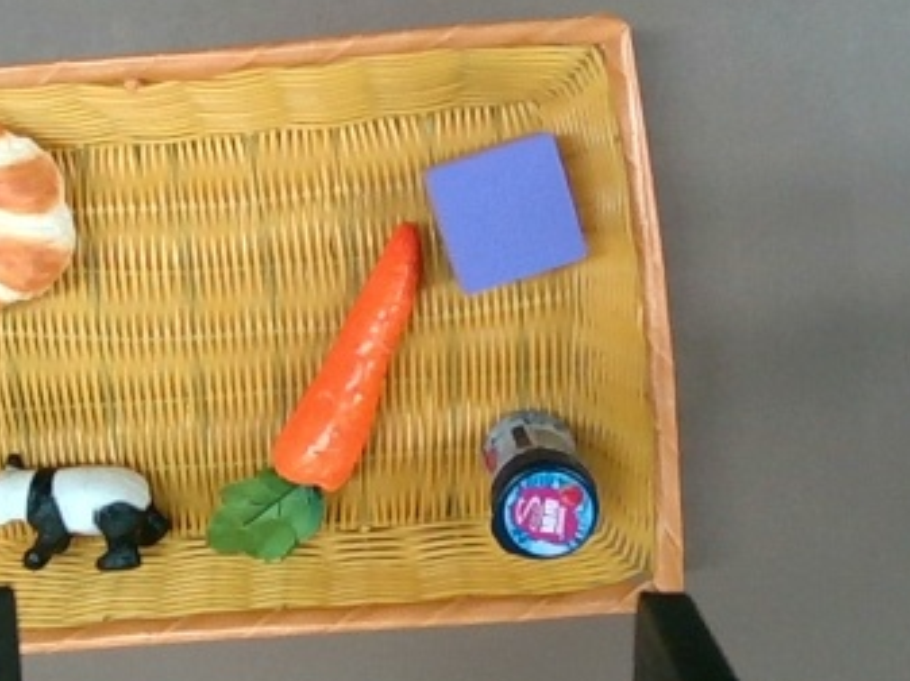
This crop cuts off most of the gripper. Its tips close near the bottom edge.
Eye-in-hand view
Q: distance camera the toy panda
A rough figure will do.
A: About 0.54 m.
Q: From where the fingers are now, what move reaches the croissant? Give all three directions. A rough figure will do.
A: To get to the croissant: 0.18 m left, 0.04 m up and 0.34 m forward.
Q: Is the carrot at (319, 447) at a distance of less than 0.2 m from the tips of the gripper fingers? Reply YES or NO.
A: NO.
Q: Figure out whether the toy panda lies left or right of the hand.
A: The answer is left.
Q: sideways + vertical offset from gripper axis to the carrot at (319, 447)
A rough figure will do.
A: To line the gripper up with the carrot at (319, 447) in its own frame, it should move 0.03 m left and 0.06 m down.
